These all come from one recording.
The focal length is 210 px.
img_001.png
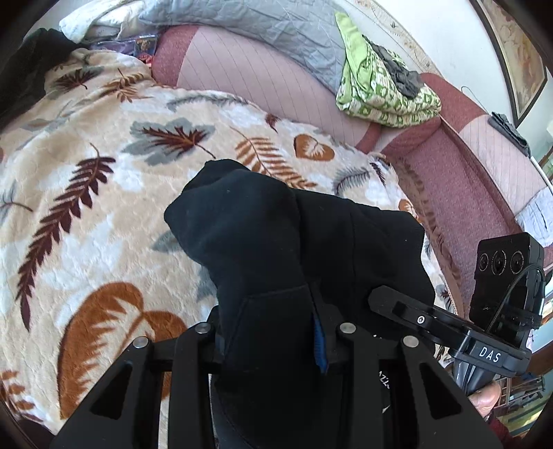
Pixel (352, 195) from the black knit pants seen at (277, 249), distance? Just about 412 millimeters.
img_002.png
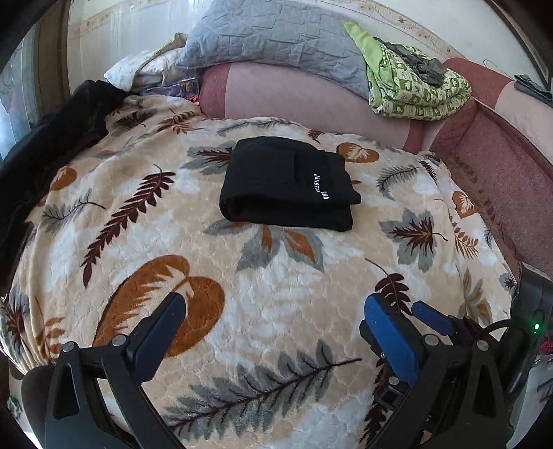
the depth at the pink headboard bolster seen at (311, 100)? I'd estimate 546 millimeters.
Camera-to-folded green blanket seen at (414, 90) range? 406 millimeters, roughly.
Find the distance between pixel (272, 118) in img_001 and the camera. Roughly 502 millimeters.
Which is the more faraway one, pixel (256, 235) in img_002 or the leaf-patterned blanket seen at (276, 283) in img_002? pixel (256, 235) in img_002
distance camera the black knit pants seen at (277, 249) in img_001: I'd say 88 millimeters.
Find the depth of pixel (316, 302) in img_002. About 219 millimeters from the camera.
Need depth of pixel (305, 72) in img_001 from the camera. The depth is 478 millimeters.
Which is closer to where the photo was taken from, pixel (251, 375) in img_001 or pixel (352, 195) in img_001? The closer one is pixel (251, 375) in img_001.
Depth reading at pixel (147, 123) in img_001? I'd say 279 millimeters.
